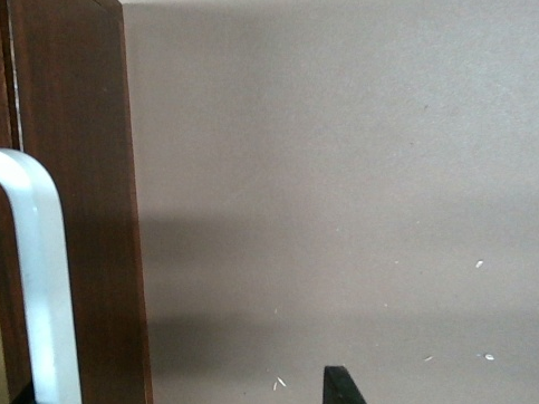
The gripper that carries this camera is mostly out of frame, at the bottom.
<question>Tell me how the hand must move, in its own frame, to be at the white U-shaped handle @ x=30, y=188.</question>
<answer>3.9 cm to the left; 7.6 cm up; 4.7 cm back.</answer>
